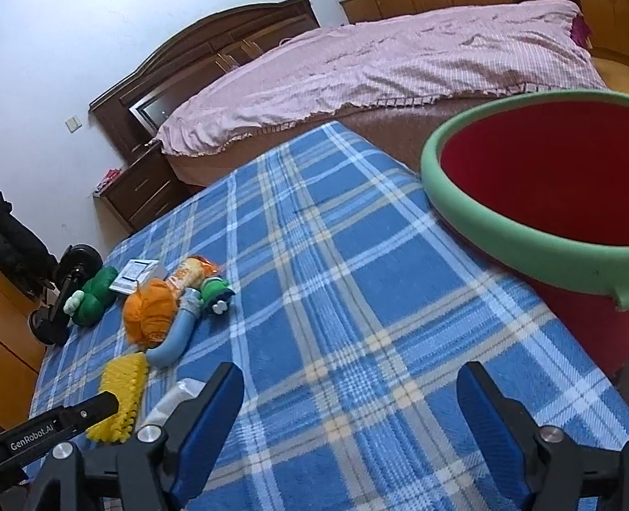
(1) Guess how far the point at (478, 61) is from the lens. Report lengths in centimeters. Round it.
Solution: Close to 57 centimeters.
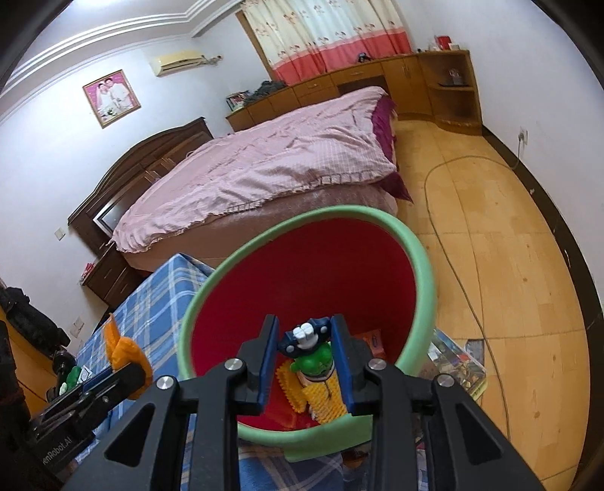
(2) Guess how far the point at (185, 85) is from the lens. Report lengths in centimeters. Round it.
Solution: Close to 215 centimeters.
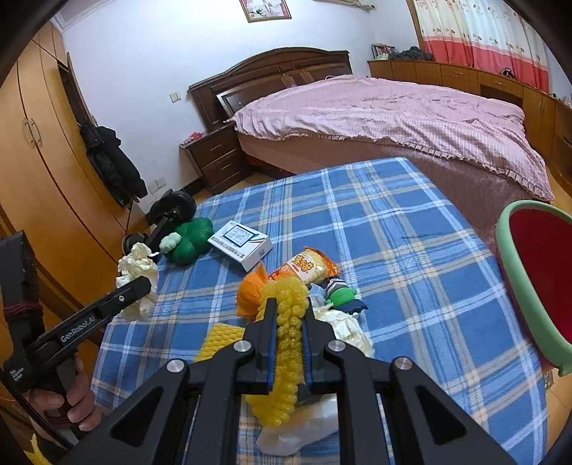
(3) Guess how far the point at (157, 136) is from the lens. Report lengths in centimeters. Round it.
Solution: Close to 149 centimeters.
